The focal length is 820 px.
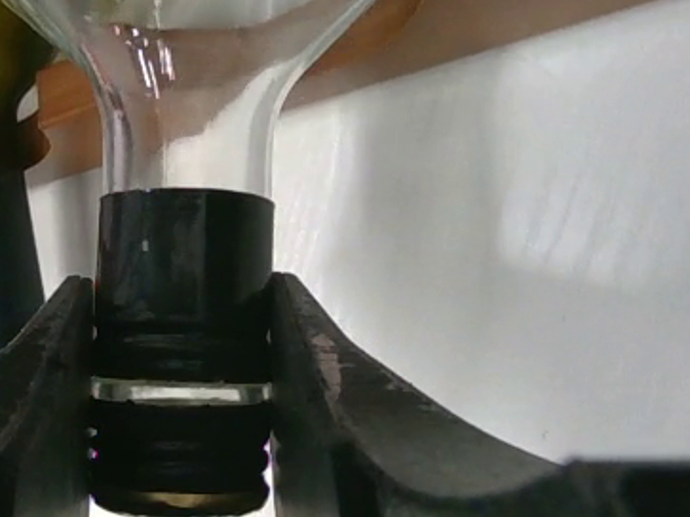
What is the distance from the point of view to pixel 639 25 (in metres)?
0.169

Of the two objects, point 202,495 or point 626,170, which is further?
point 626,170

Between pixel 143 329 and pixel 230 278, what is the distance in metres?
0.016

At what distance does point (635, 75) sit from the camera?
170 mm

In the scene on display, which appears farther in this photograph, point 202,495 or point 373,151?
point 373,151

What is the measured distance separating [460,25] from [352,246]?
0.058 m

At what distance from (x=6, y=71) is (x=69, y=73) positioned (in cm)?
2.8

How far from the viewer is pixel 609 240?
0.567 ft

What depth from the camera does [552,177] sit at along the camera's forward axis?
0.177m

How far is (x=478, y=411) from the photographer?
184 millimetres

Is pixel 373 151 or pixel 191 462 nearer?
pixel 191 462

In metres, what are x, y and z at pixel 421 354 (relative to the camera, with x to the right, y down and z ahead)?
(0.016, 0.021, 0.189)

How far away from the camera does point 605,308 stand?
0.173 meters

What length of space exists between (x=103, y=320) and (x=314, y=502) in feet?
0.158

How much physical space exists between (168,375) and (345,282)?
0.079 metres

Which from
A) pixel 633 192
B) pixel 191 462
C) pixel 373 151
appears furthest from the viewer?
pixel 373 151

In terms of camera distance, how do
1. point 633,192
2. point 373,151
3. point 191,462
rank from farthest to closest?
point 373,151, point 633,192, point 191,462

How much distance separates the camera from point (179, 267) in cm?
12.5

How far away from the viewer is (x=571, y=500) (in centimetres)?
4.3

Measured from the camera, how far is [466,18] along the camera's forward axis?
157 millimetres

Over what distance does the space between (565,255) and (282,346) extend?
7.5 centimetres

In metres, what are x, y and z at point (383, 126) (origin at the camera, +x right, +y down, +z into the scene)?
(0.008, -0.031, 0.193)

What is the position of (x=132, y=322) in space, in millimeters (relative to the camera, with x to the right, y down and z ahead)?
(-33, 10, 125)
